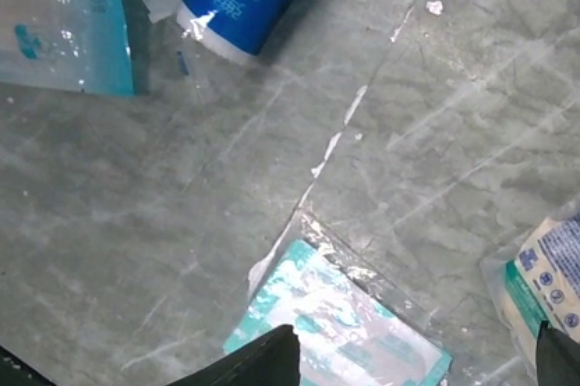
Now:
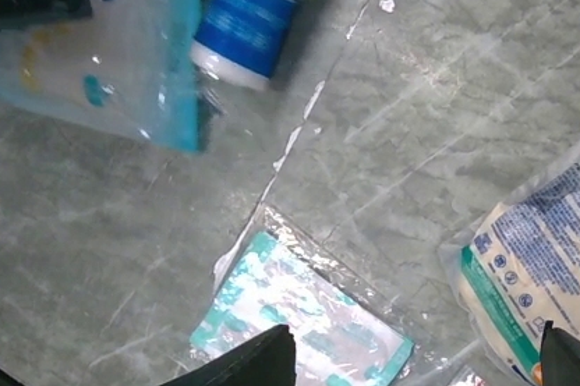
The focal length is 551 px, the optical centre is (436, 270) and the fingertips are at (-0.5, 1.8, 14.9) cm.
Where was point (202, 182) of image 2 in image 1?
[237, 186]
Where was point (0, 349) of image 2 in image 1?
[32, 347]
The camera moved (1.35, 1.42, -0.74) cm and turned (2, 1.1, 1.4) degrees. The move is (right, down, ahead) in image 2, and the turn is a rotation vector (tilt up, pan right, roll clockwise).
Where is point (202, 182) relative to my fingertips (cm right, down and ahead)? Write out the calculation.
Match in image 1: (237, 186)
Lens distortion: small
Corrected for the turn = (237, 186) rotated by (-2, -1.1, -1.4) degrees = (224, 210)
Disparity in y = 210 - 182 = 28 px
Pixels from centre = 210 - 270 = -60 px
Depth = (focal length · move down - pixels from centre · move ahead) / disparity = (551 · 1.42 - (-60) · (-0.74)) / 28 = (782.42 - 44.4) / 28 = 738.02 / 28 = 26.4 cm
Right of the camera = (x - centre x) · depth / focal length = (202 - 436) · 26.4 / 551 = -11.2 cm
Down from the camera = (y - centre y) · depth / focal length = (182 - 270) · 26.4 / 551 = -4.2 cm
From the fingertips = (right, down, depth) - fingertips = (-11.2, -4.2, 26.4) - (-0.5, 1.8, 14.9) = (-10.7, -6.0, 11.5) cm
Between the fingers? no
